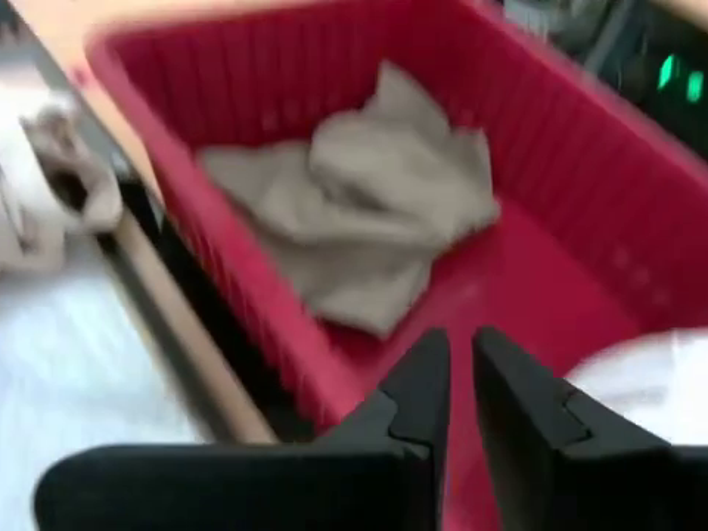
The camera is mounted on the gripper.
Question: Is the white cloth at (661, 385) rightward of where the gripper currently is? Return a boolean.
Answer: True

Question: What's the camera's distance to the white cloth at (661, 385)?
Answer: 34.4 cm

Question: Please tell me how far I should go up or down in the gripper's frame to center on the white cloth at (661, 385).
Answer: 14.5 cm down

